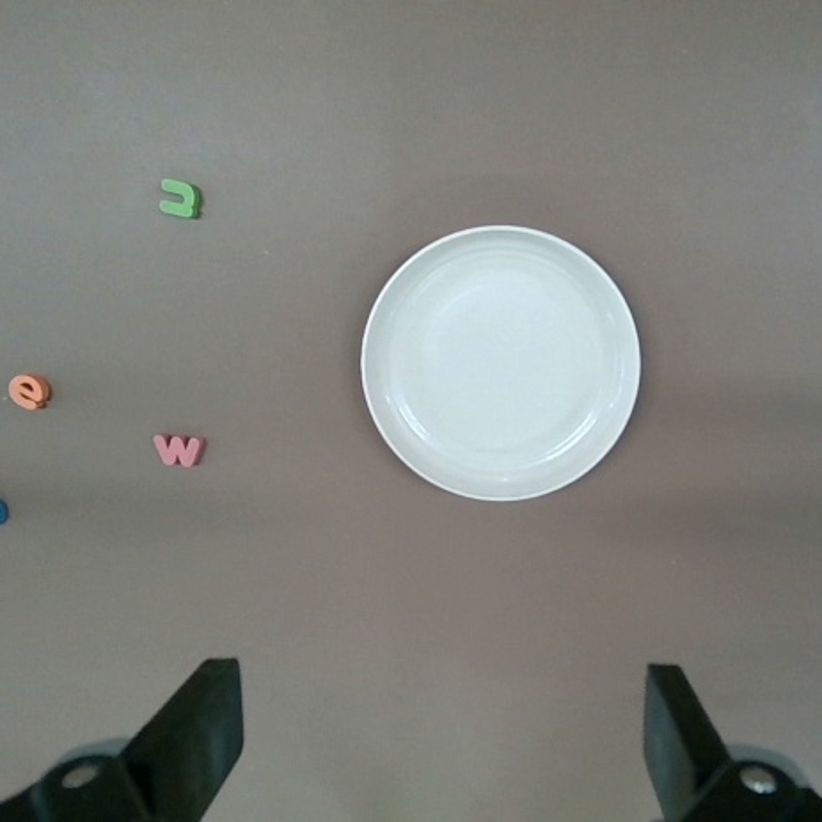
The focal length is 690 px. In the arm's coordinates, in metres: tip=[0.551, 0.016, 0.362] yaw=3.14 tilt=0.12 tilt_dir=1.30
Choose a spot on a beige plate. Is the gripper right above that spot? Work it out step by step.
Beige plate: pixel (499, 363)
Going straight down, the gripper lands at: (490, 395)
Offset right in the picture ≈ 0.007 m
Offset up in the picture ≈ 0.025 m
Picture right, in the arm's axes = (cos(yaw), sin(yaw)) = (cos(3.14), sin(3.14)) = (-1.000, 0.002)
Picture up, in the arm's axes = (-sin(yaw), cos(yaw)) = (-0.002, -1.000)
Move = offset right · picture right + offset up · picture up = 0.007 · (-1.000, 0.002) + 0.025 · (-0.002, -1.000) = (-0.007, -0.025) m
Goal = tip + move = (0.551, 0.016) + (-0.007, -0.025) = (0.544, -0.009) m
Length of the move = √((-0.007)² + (-0.025)²) = 0.026 m
Lined up (within 0.02 m)? 0.026 ≥ 0.02, so no
